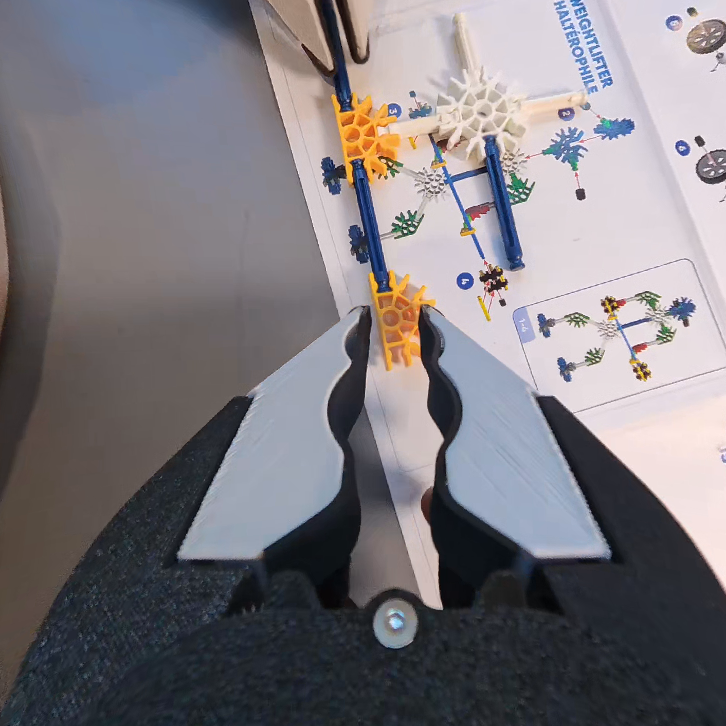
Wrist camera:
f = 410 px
<question>Work out whether the surface at (200,233) or the surface at (282,496) is the more distant one.</question>
<answer>That would be the surface at (200,233).</answer>
<question>How much distance separates the camera from the loose-ended blue rod at (502,203)? (Unit: millimeters)</question>
<answer>Maybe 158mm.</answer>
<question>Estimate the distance from the camera to the surface at (710,325). (Unit: millimeters)</question>
<answer>Estimated at 150mm.</answer>
<question>Ranking the surface at (323,524) and the surface at (321,71) by distance from the camera, which comes out farther?</question>
<answer>The surface at (321,71) is further.</answer>
<question>How far off is the surface at (152,540) from whoever took this picture? (Unit: millimeters)</question>
<answer>That's 69mm.</answer>
<question>what is distance of the surface at (672,27) to the camera
(Unit: millimeters)</question>
<answer>Roughly 160mm from the viewpoint.</answer>
